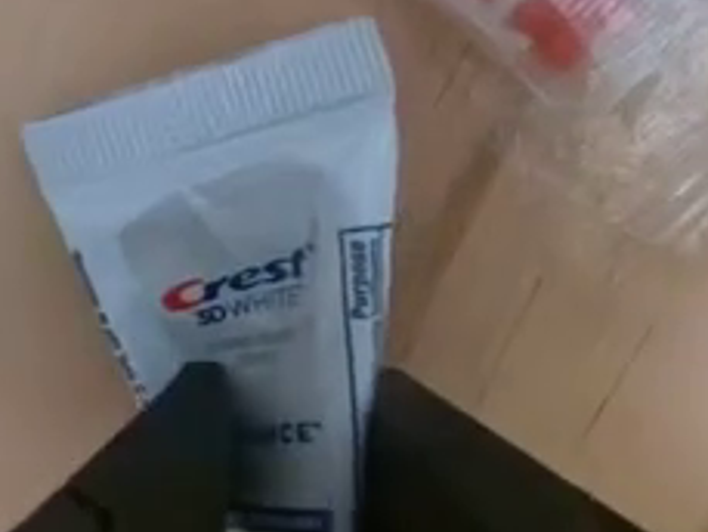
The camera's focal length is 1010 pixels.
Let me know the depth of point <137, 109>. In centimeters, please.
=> 9.0 cm
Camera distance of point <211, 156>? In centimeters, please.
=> 9.0 cm
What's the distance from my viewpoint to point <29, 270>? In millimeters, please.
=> 99 mm
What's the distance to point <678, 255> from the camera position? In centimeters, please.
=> 11.4 cm
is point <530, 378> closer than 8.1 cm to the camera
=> no
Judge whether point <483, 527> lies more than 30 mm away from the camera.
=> yes
